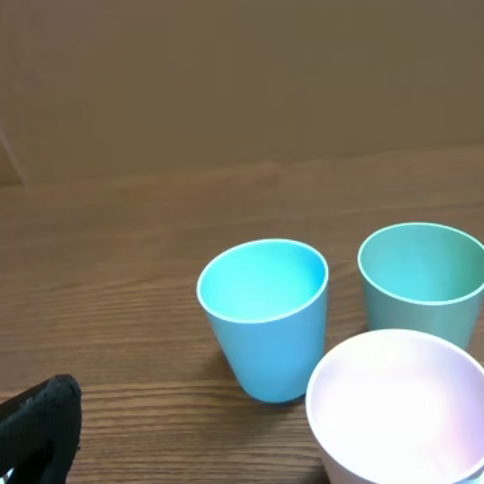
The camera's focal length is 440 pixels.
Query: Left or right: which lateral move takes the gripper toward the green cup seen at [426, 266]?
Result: right
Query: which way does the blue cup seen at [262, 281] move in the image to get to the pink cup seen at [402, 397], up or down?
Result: down
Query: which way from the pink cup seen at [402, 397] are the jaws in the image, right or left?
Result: left
